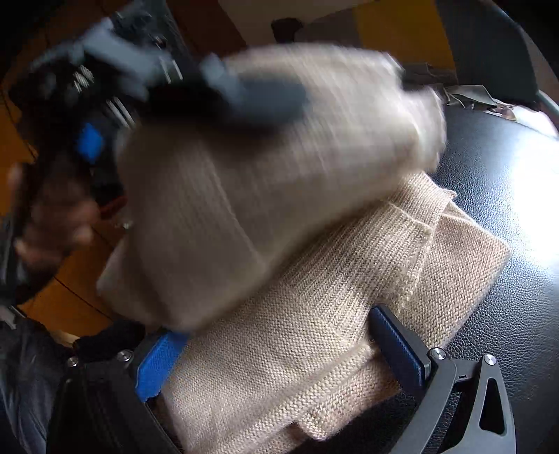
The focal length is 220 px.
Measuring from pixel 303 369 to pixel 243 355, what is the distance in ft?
0.128

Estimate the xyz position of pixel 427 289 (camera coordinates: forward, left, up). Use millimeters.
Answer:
(123, -104, -34)

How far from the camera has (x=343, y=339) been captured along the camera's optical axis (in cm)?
11.8

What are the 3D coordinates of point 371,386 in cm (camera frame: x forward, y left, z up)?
(10.1, -5.5, -8.8)

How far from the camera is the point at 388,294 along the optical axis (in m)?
0.128

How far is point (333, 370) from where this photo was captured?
0.104 metres

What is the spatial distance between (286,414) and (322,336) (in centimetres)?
5.3

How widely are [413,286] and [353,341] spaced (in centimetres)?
5.6

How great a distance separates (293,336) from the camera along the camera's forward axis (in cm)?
12.4

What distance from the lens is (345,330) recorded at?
0.121 m

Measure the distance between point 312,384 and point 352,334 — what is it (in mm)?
40

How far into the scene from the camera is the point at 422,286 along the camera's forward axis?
0.126m

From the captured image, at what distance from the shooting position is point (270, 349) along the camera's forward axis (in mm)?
122

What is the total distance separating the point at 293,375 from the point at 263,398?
23 mm

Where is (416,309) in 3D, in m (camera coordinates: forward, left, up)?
(0.119, -0.093, -0.046)

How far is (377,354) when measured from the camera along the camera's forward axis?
0.110 meters

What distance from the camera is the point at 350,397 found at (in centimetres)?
9.6

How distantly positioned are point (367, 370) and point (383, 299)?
0.048 metres
